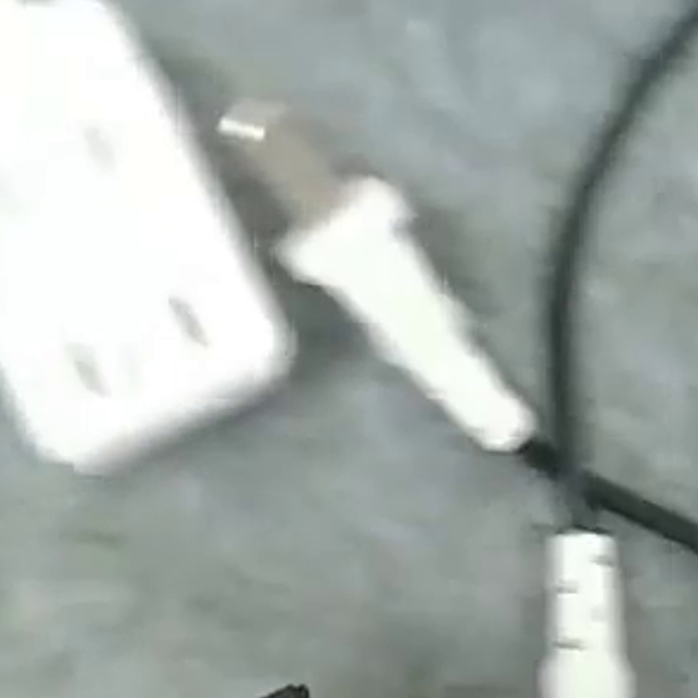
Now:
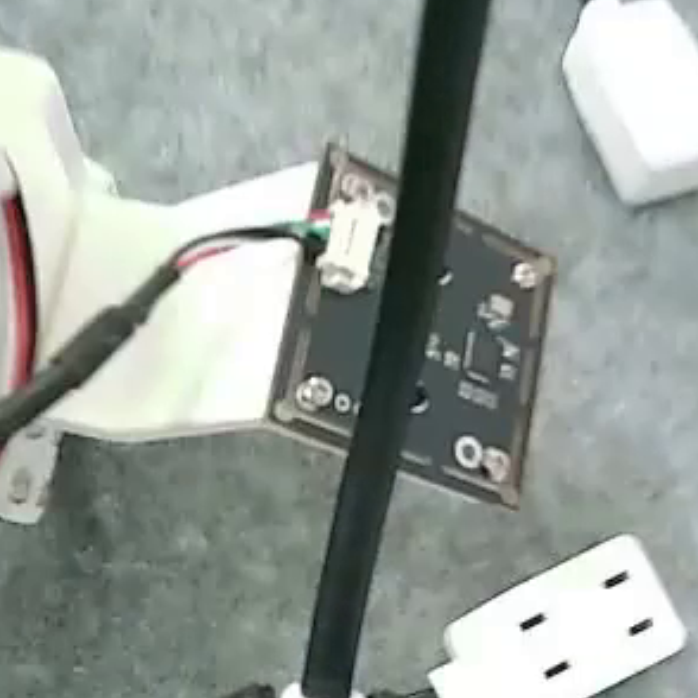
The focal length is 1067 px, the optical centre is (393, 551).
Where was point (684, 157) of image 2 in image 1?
[141, 437]
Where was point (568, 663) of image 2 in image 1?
out of view
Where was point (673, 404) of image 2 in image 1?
out of view
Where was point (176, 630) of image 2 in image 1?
out of view
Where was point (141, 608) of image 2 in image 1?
out of view
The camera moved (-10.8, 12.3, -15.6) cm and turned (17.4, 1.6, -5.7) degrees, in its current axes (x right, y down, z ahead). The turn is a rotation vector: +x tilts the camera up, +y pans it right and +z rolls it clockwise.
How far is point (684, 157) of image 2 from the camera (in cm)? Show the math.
Same point in image 1: (141, 437)
Lens distortion: small
Without the rotation = (141, 437) rotated by (-17.4, -1.6, 5.7) degrees = (103, 737)
Disparity in x = 103 − 684 = -581 px
Pixels from centre = 103 − 393 = -290 px
Depth = (focal length × move right − pixels from centre × move ahead) ÷ disparity = (1067 × (-10.8) − (-290) × (-15.6)) ÷ (-581) = (-11523.6 − 4524) ÷ (-581) = -16047.6 ÷ (-581) = 27.6 cm
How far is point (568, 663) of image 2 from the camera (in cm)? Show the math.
Same point in image 1: out of view, so can't triangulate
Depth ≈ 24.4 cm
